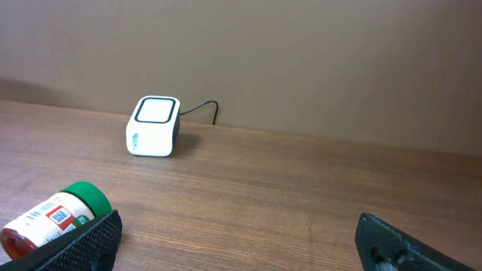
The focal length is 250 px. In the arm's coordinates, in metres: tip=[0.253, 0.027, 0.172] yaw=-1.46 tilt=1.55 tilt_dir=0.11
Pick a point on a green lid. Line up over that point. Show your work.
Green lid: at (83, 189)
Where the gripper would land: below the image
Error right in the image ≈ -0.176 m
Error up in the image ≈ 0.158 m
Image right, in the arm's axes = (cos(yaw), sin(yaw)) = (cos(-1.46), sin(-1.46)) = (0.111, -0.994)
Image up, in the arm's axes = (-sin(yaw), cos(yaw)) = (0.994, 0.111)
Move = error right × image right + error up × image up = -0.176 × (0.111, -0.994) + 0.158 × (0.994, 0.111) = (0.138, 0.192) m
Goal = tip + move = (0.253, 0.027) + (0.138, 0.192) = (0.391, 0.219) m
Length of the move = √(0.138² + 0.192²) = 0.236 m
Lined up already (within 0.02 m)? 0.236 ≥ 0.02, so no
